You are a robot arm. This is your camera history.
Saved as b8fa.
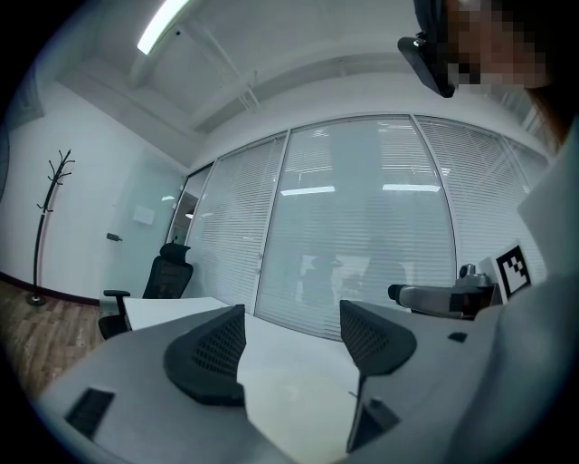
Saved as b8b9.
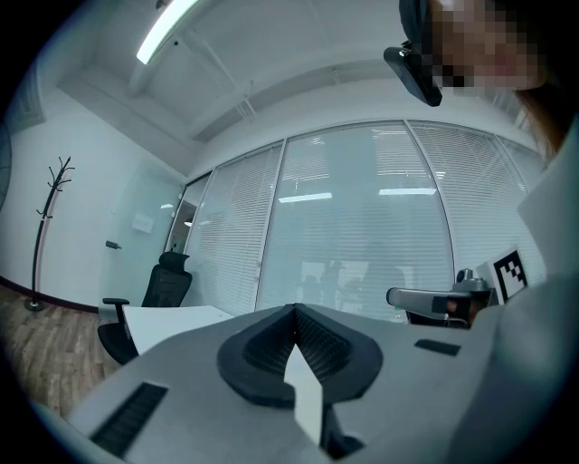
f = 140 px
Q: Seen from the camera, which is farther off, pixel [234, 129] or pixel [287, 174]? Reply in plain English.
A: Pixel [234, 129] is the farther one.
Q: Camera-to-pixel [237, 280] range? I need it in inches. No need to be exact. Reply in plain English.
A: About 34 in from the camera.
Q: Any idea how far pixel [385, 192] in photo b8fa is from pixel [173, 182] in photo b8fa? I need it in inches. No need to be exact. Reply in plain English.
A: Roughly 104 in in a straight line.
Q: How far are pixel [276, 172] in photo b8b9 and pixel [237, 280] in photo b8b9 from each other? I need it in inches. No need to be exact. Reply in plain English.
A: The distance is about 34 in.
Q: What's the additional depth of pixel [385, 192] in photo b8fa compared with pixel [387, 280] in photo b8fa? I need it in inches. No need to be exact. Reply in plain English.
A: Depth difference is 4 in.
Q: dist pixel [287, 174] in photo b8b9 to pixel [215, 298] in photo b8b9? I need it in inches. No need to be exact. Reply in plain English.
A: 43 in
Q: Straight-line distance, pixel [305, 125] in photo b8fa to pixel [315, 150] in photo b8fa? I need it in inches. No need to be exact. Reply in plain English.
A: It comes to 14 in.
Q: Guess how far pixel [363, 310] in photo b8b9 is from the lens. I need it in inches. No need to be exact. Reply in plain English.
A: 22 in.
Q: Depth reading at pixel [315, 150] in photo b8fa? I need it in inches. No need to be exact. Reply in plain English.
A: Maybe 36 in.
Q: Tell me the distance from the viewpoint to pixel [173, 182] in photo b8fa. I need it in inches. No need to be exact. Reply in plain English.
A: 66 in, roughly.
